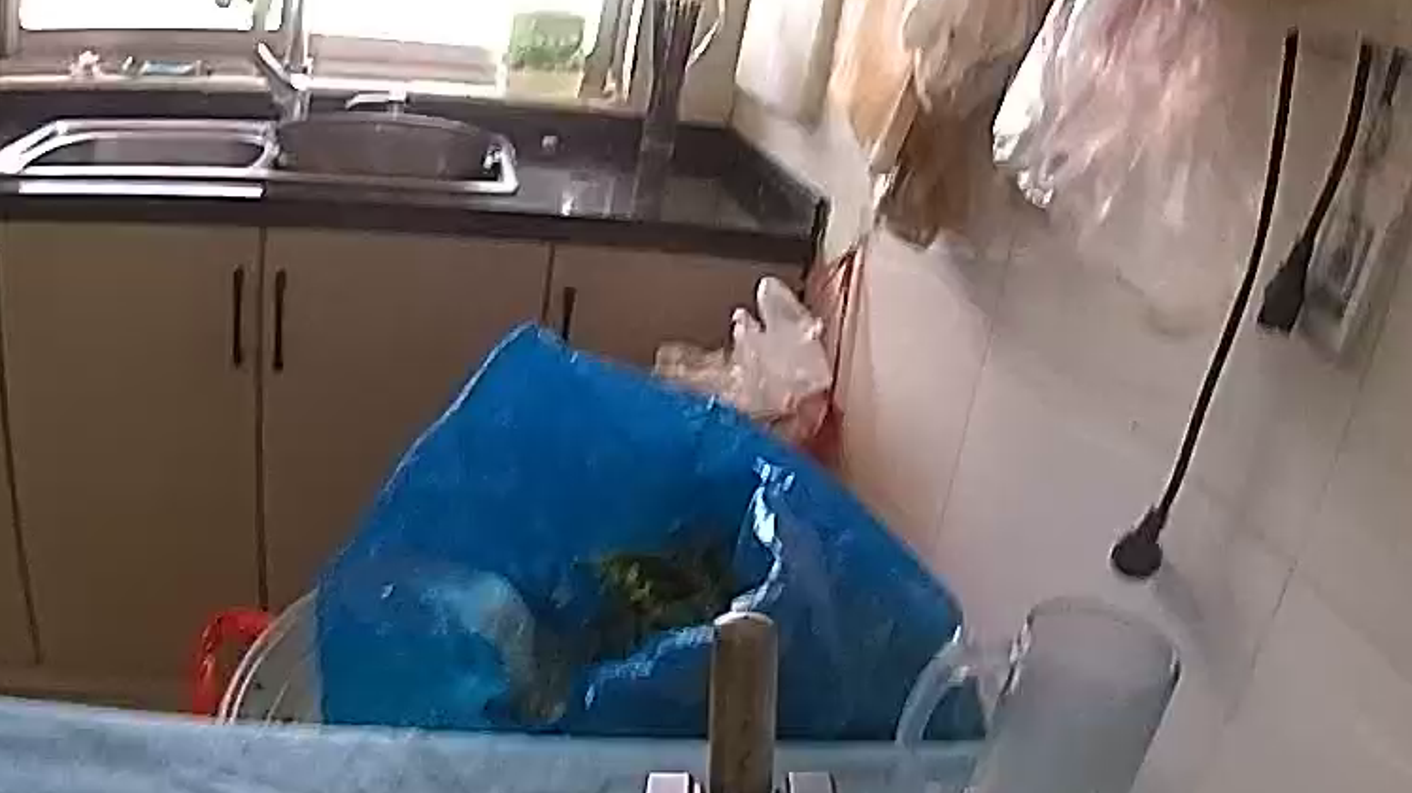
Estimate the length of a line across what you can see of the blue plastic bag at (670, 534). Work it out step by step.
Physical span ≈ 39.3 cm
Opposite edges: (363, 524), (899, 543)
Span in pixels = √((899 − 363)² + (543 − 524)²) = 536 px
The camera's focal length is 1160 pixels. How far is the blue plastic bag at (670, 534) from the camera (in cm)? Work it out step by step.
Distance = focal length × physical span ÷ span in pixels = 1160 × 39.3 ÷ 536 = 85.1 cm
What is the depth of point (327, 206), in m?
1.330
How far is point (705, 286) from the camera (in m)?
1.487
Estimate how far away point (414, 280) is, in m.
1.398
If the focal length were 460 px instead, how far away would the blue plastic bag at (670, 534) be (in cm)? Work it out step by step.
Distance = focal length × physical span ÷ span in pixels = 460 × 39.3 ÷ 536 = 33.7 cm
